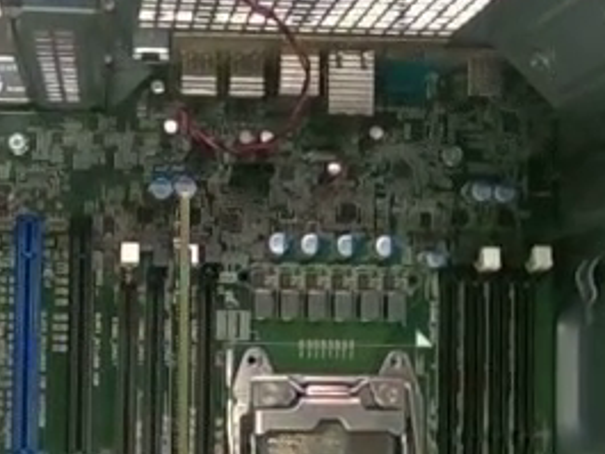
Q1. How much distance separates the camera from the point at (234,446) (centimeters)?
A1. It's roughly 34.2 cm from the lens.

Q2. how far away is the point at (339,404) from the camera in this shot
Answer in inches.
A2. The depth is 13.8 in.

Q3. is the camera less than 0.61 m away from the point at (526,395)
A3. Yes

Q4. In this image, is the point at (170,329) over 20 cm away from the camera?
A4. Yes

